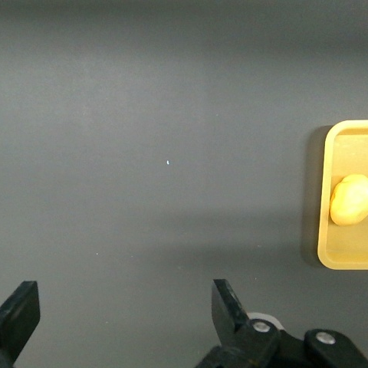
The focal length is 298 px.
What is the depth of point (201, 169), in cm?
54.3
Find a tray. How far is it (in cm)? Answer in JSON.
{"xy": [326, 199], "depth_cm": 51.5}
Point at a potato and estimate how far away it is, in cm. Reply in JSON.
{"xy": [353, 199], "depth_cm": 49.0}
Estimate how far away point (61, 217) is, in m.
0.566
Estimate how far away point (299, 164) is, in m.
0.535
